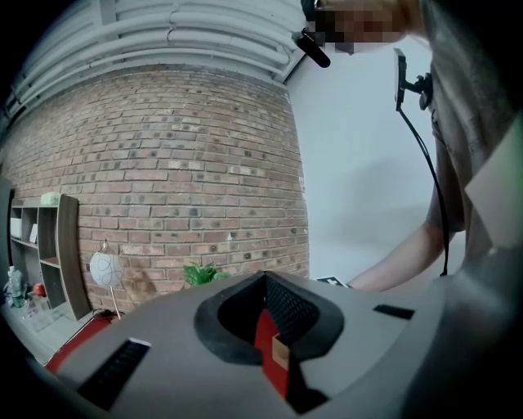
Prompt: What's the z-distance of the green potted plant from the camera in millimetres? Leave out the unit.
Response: 396

